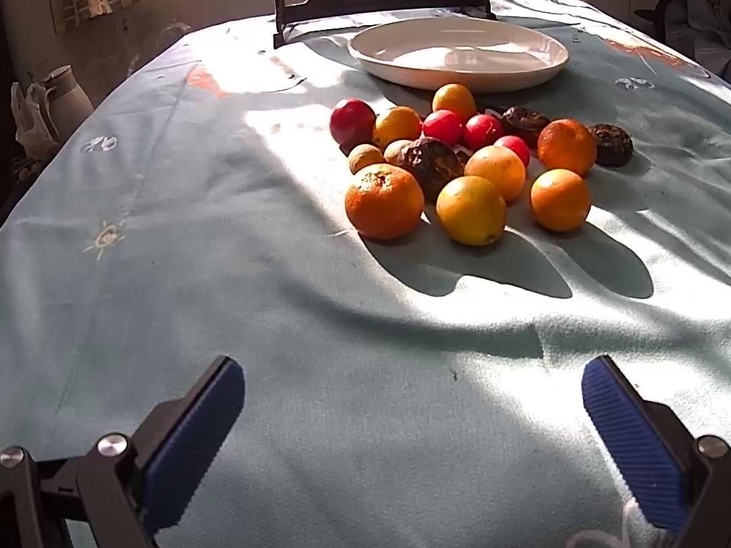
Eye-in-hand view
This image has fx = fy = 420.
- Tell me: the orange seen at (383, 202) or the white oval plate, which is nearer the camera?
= orange
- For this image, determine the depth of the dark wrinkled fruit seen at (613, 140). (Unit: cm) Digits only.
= 29.5
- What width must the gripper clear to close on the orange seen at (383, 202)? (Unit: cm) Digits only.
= 4.4
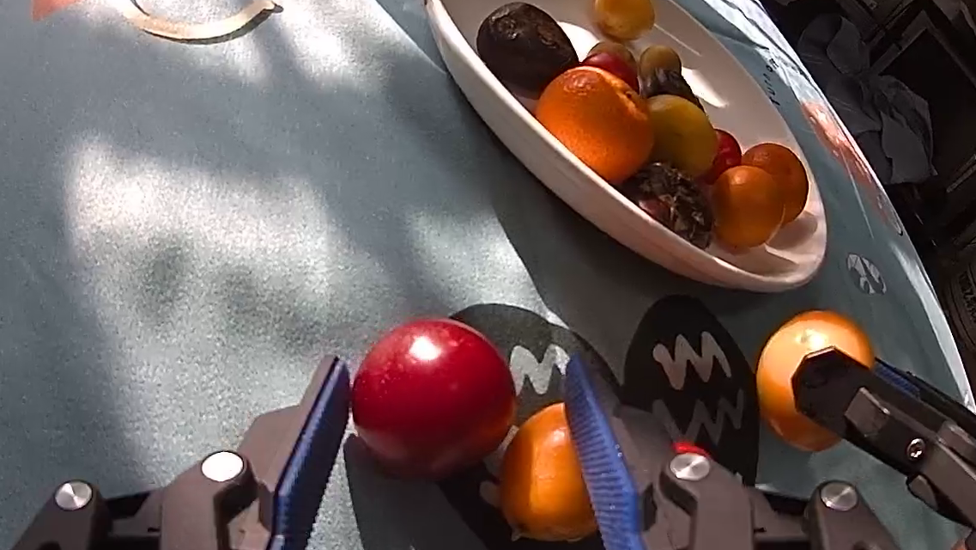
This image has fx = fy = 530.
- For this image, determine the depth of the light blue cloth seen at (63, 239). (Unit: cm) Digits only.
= 11.3
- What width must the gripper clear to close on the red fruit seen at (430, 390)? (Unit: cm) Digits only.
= 3.7
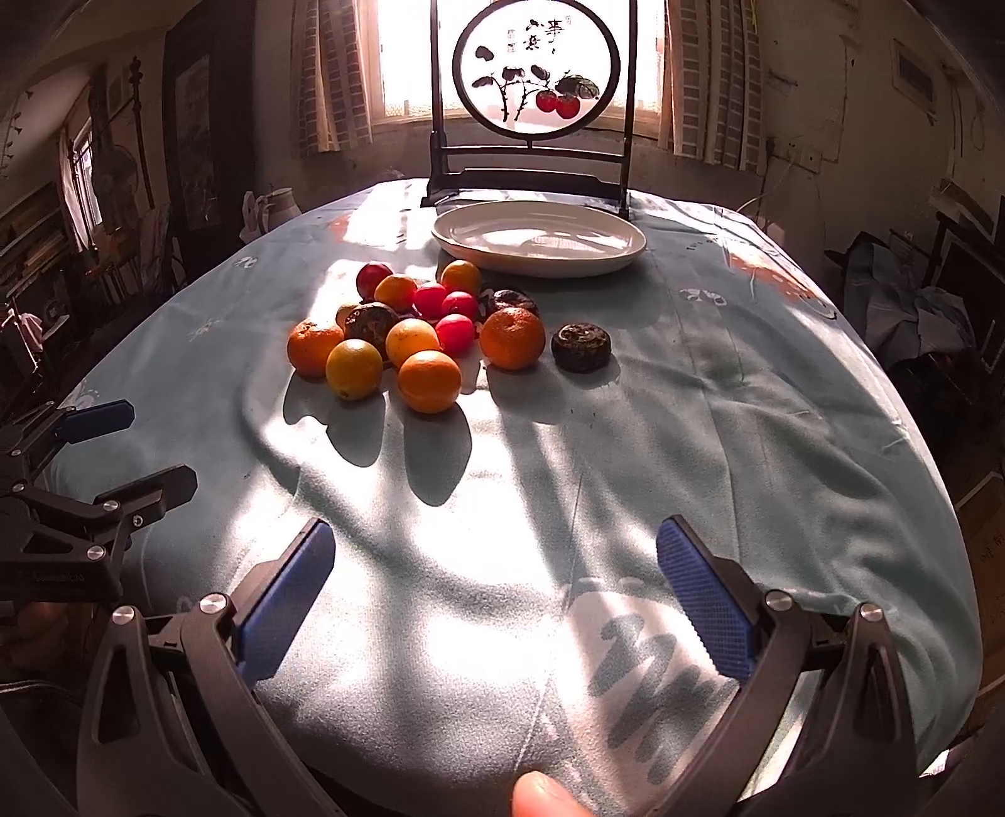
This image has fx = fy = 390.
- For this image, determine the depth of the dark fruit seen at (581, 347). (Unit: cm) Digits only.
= 25.7
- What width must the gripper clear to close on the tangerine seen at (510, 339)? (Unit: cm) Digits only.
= 4.4
